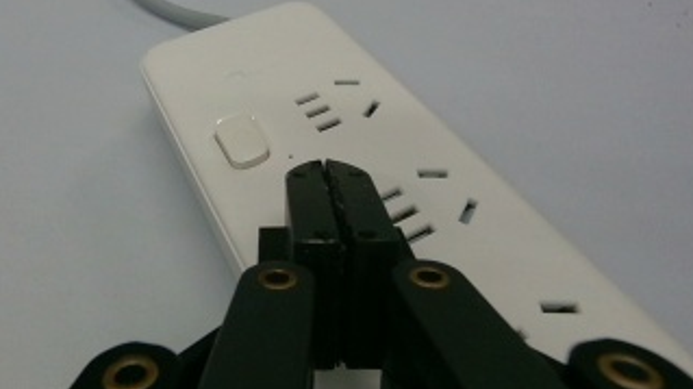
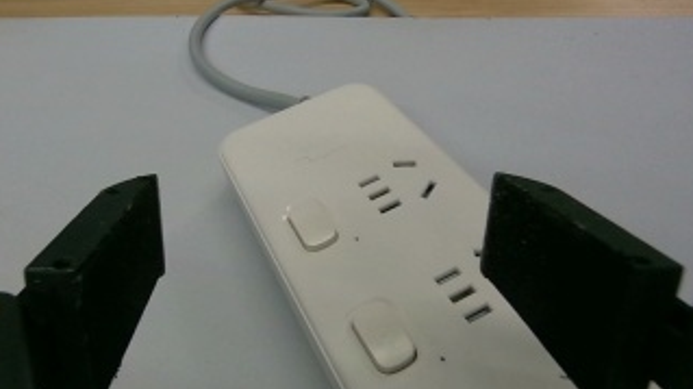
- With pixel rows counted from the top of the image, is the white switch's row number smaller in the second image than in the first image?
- No.
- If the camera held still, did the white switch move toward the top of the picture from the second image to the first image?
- Yes.
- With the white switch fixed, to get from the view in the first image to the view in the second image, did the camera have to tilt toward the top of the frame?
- Yes.
